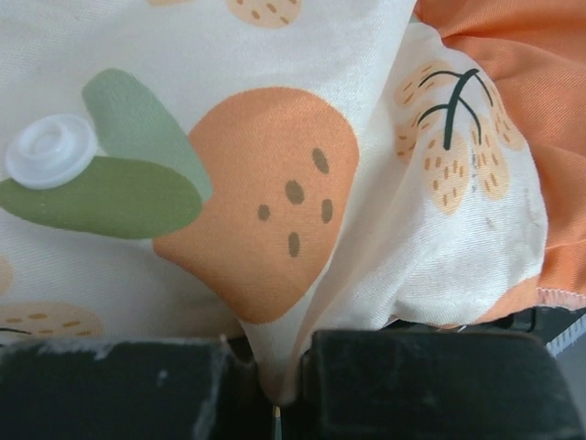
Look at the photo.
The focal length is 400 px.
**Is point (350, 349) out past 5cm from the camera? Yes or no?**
no

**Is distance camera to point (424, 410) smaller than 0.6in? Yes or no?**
no

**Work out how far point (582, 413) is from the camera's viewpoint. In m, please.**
0.464m

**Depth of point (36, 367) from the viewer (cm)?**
3.2cm

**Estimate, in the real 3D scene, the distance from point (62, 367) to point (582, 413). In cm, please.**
60.5cm

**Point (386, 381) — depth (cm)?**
3.2cm

